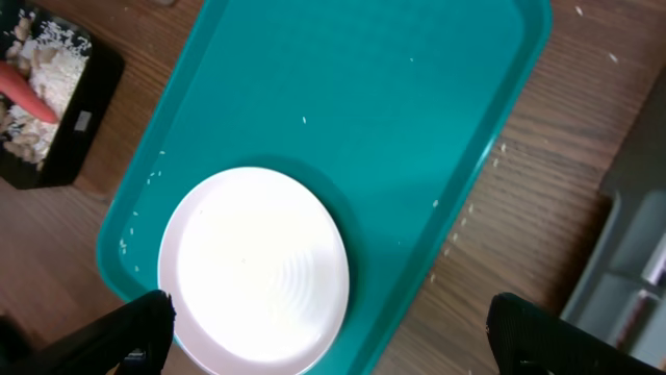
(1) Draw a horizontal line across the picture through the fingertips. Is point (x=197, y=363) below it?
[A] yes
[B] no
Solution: A
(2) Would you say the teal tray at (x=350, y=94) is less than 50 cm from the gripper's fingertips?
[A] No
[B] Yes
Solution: B
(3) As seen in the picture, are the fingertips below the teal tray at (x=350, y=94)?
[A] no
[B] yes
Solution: B
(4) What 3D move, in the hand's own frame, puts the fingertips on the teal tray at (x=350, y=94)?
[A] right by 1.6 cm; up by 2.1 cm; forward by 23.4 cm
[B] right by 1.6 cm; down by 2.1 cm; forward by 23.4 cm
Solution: A
